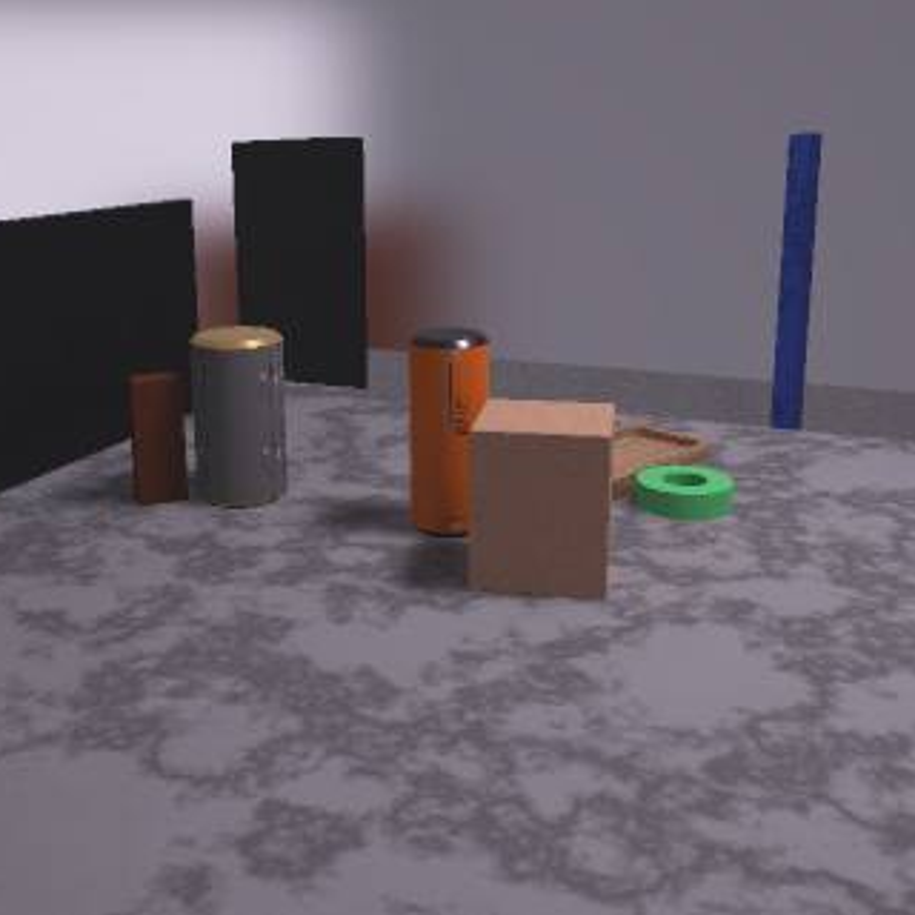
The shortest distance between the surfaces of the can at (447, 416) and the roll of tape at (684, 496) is 114 millimeters.
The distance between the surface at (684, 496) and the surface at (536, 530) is 173 millimeters.
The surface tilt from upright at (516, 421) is 88 deg.
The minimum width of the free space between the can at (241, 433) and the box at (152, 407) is 7 millimeters.
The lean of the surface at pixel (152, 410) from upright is 0 deg.
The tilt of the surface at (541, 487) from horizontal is 90 deg.
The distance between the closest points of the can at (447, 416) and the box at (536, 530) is 17 millimeters.
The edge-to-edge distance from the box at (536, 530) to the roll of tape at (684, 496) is 82 millimeters.
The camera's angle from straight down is 73 deg.
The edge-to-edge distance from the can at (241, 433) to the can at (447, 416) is 106 millimeters.
